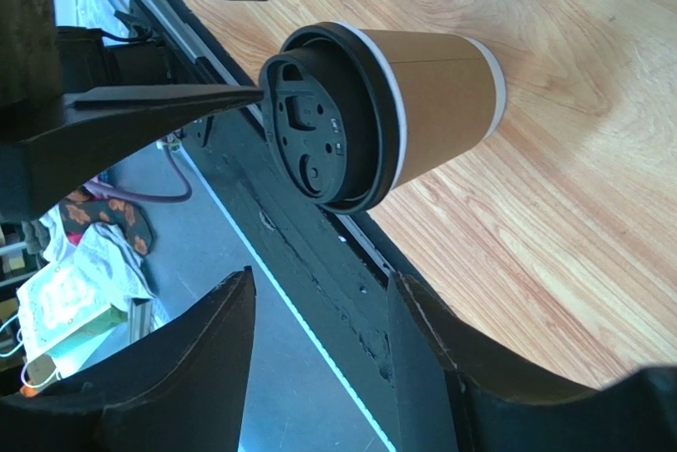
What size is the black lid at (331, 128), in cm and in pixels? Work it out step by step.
Real span ≈ 8.6 cm
Edge pixels: (314, 25), (345, 213)
Apparent span = sqrt((345 - 314)^2 + (213 - 25)^2) = 191 px
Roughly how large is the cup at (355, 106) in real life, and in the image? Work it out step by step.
Real span ≈ 11.4 cm
Edge pixels: (274, 155), (468, 38)
Apparent span = sqrt((468 - 274)^2 + (155 - 38)^2) = 227 px
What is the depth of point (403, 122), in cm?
22.2
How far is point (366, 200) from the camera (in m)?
0.24
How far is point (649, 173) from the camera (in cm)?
23.9
